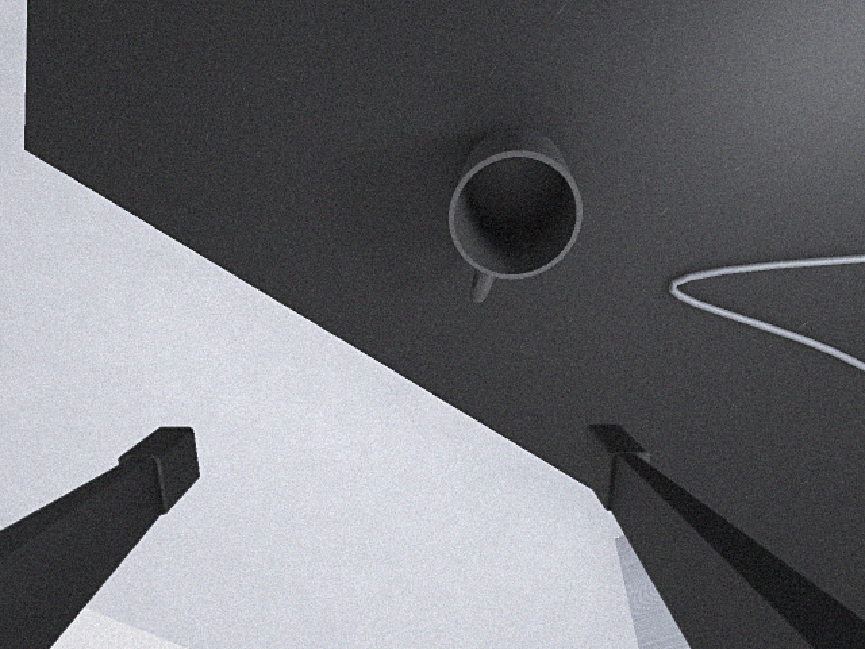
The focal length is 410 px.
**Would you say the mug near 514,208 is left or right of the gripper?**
Looks like right.

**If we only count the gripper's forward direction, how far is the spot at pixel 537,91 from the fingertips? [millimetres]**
182 mm or so.

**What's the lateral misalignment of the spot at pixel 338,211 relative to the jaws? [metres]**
It's 0.06 m to the left.

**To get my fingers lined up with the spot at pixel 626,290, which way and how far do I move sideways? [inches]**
Estimate: 7 in to the right.

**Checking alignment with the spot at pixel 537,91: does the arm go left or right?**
From what I can see, right.

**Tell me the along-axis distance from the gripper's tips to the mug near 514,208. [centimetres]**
21 cm in the pointing direction.

